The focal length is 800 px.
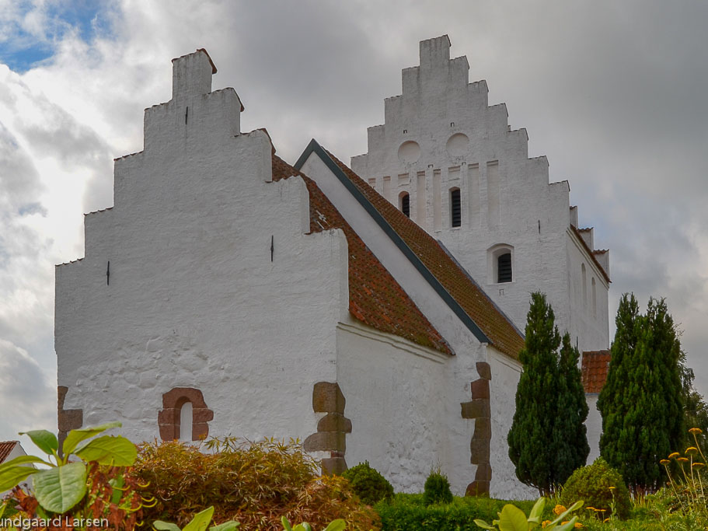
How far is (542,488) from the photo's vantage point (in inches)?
491

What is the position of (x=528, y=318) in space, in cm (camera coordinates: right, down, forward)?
(292, 88, 1345)

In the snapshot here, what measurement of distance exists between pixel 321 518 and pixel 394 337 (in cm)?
609

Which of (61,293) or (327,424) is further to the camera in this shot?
(61,293)

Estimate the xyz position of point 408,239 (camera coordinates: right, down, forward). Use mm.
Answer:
(1064, -517, 15750)

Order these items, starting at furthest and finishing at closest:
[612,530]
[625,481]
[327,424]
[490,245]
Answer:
[490,245] > [625,481] > [327,424] > [612,530]

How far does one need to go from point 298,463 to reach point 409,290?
308 inches

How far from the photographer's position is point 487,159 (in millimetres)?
19618

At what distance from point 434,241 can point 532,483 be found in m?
8.10

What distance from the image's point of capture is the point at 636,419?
12.0 meters

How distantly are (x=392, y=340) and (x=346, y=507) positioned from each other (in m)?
5.78

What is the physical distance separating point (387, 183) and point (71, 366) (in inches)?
412

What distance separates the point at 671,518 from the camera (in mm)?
6186

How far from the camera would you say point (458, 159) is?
19910 millimetres

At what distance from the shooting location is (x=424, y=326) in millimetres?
13274

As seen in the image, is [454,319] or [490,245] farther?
[490,245]

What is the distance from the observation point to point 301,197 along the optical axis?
11065 mm

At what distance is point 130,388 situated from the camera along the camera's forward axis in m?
11.7

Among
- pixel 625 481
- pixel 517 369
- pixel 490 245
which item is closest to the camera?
pixel 625 481

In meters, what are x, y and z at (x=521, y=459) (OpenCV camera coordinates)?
(2.58, 2.99, 12.45)

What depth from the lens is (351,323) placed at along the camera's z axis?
10.6 m

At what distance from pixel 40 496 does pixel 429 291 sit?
39.0ft
